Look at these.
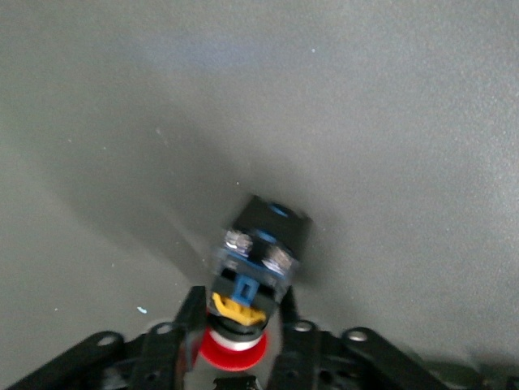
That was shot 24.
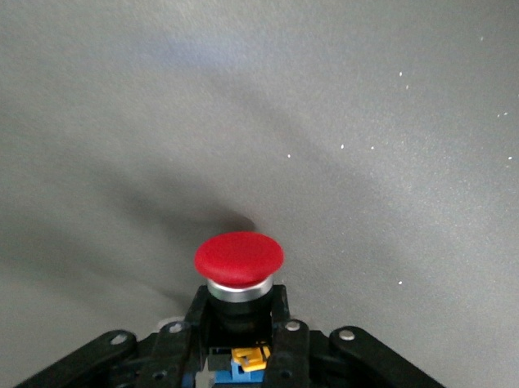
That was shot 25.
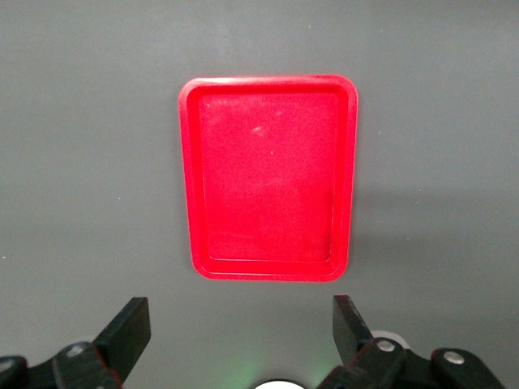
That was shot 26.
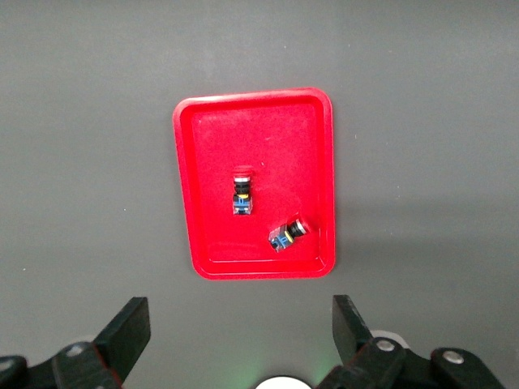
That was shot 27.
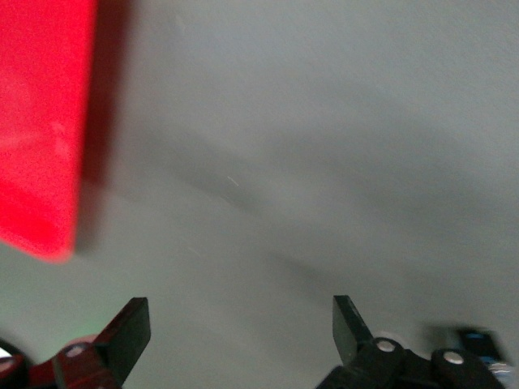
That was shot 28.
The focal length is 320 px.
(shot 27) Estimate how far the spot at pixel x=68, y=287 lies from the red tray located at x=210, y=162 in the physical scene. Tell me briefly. About 42.0 centimetres, straight-line.
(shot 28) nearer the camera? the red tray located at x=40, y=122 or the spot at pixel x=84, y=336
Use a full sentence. It looks like the red tray located at x=40, y=122 is nearer.
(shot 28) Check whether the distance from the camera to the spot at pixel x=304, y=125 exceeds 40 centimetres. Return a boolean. false
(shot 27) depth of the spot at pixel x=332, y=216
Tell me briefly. Around 55.4 centimetres.
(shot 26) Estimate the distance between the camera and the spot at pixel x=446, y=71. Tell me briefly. That's 45.7 centimetres.
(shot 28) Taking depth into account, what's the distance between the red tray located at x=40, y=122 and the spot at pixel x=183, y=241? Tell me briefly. Approximately 16.2 centimetres.
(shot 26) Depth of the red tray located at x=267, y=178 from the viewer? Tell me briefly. Looks like 52.2 centimetres.
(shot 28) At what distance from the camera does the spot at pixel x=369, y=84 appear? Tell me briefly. The spot at pixel x=369, y=84 sits about 20.0 centimetres away.
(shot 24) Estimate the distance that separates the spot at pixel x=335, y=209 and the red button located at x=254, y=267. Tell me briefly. Around 4.5 centimetres.
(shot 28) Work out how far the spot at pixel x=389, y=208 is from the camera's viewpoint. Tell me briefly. Somewhere near 23.3 centimetres.
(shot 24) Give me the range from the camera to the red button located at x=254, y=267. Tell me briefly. The red button located at x=254, y=267 sits about 12.3 centimetres away.
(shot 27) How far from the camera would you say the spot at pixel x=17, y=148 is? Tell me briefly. 59.9 centimetres from the camera.
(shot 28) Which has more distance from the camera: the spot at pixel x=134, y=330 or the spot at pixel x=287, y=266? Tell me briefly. The spot at pixel x=287, y=266 is the farther one.
